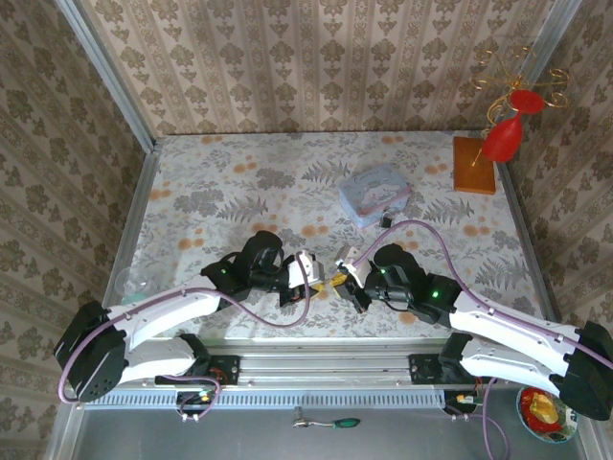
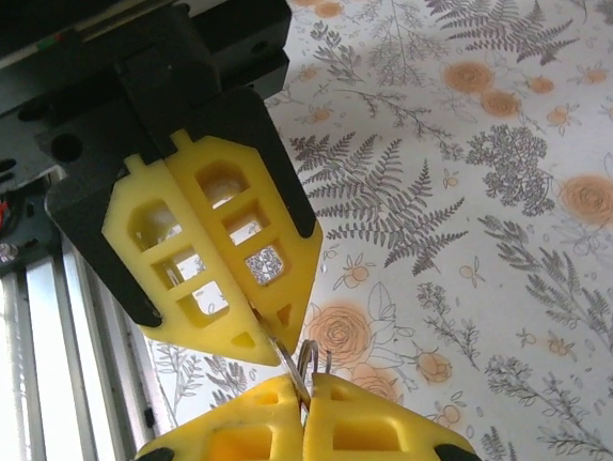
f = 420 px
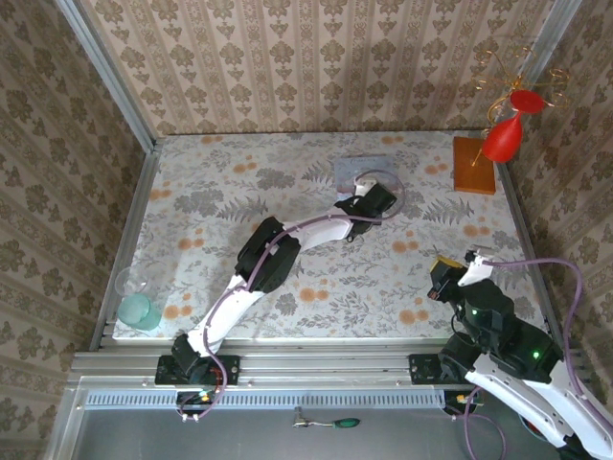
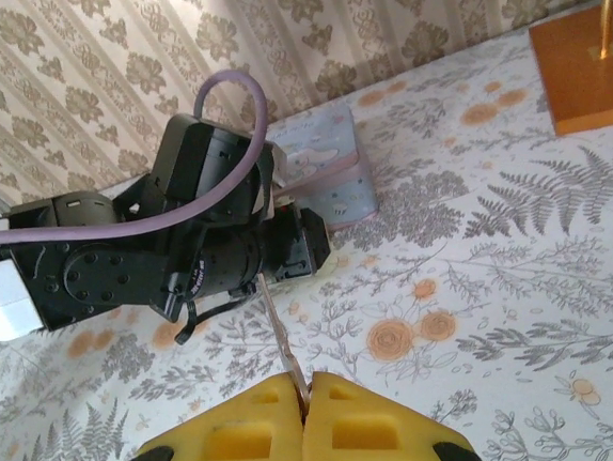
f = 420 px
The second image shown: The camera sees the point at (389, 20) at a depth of 16.6 inches.
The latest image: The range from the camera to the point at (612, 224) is 13.3 inches.
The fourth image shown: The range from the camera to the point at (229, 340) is 16.7 inches.
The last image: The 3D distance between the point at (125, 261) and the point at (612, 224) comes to 14.4 inches.
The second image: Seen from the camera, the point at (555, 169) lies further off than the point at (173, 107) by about 8.3 inches.
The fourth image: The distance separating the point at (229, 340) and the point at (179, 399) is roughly 2.9 inches.
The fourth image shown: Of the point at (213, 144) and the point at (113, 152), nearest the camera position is the point at (213, 144).
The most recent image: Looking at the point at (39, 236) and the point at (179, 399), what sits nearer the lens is the point at (39, 236).
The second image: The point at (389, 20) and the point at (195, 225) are 15.9 inches apart.
